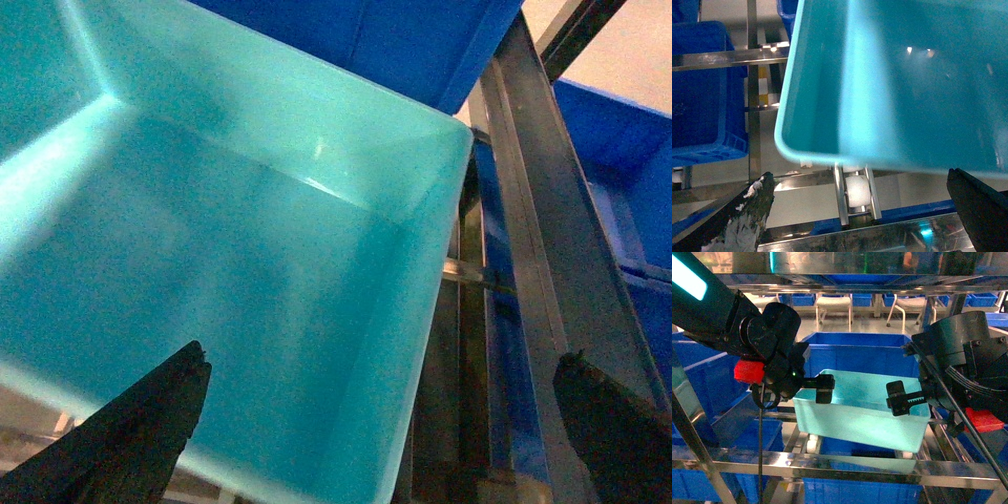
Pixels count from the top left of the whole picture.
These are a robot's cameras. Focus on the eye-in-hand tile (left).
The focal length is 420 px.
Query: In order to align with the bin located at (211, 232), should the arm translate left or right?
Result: left
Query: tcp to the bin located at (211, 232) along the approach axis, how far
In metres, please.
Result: 0.194
